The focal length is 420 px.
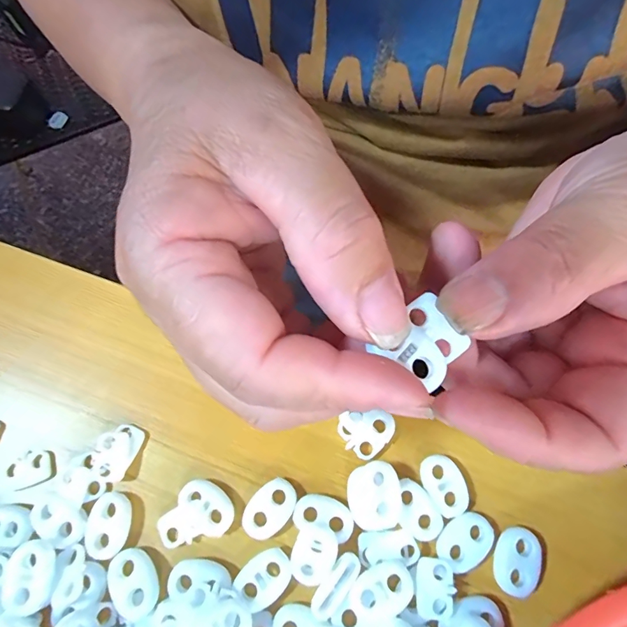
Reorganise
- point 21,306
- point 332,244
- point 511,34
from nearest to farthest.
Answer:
point 332,244
point 511,34
point 21,306

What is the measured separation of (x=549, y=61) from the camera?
0.476 feet

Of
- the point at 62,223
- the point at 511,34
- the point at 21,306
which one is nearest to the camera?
the point at 511,34

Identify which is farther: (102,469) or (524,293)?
(102,469)

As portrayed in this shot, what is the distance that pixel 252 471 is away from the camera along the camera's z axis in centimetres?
16.5

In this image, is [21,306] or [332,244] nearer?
[332,244]

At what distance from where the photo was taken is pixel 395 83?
0.540 ft

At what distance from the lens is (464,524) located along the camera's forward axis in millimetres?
153

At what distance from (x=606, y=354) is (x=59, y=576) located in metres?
0.188

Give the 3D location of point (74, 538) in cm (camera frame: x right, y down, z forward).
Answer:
(-8.7, 8.2, 15.4)

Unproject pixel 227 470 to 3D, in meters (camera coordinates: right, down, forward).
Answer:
(-0.034, 0.062, 0.166)

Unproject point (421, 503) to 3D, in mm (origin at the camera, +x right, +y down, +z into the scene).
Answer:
(40, 70, 155)

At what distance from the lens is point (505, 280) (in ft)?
0.347

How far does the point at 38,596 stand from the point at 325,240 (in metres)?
0.155

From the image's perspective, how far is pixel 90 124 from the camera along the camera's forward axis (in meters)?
0.498

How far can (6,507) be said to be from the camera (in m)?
0.159

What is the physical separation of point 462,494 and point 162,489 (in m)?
0.115

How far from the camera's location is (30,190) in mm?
844

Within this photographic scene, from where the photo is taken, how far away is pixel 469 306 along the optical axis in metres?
0.106

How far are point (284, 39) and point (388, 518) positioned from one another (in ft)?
0.612

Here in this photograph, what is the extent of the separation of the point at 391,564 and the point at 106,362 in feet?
0.458

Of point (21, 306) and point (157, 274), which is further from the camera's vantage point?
point (21, 306)

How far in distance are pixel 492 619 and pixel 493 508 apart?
3.5 cm
